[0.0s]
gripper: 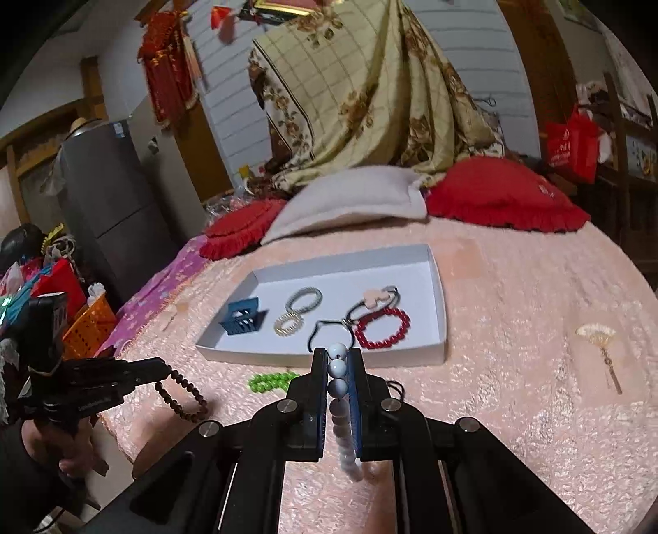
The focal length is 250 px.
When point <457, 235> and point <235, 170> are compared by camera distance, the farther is point <235, 170>.
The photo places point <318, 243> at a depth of 57.2 cm.
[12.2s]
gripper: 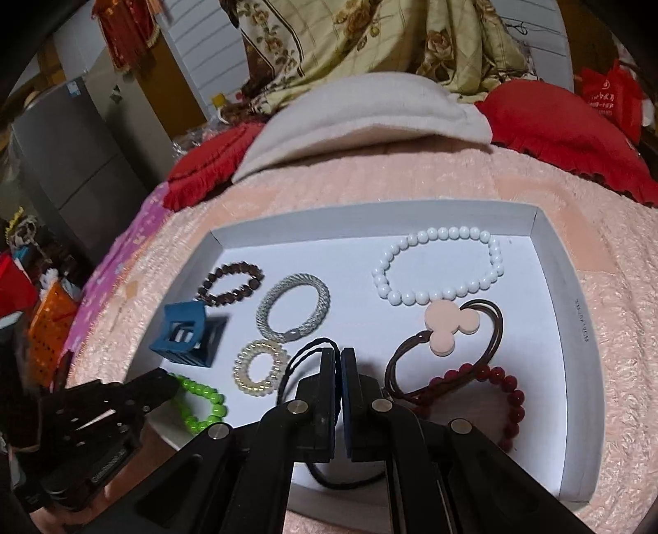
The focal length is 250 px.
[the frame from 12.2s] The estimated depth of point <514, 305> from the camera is 13.7 cm.
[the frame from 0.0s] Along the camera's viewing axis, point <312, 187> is 64.7 cm out.
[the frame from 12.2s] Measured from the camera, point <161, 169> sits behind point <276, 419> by 121.9 cm.
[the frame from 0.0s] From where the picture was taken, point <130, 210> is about 116.9 cm away.
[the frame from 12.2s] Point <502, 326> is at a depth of 12.2 cm.
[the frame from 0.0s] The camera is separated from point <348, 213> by 53.9 cm.
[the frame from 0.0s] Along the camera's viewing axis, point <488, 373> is 20.1 cm out.
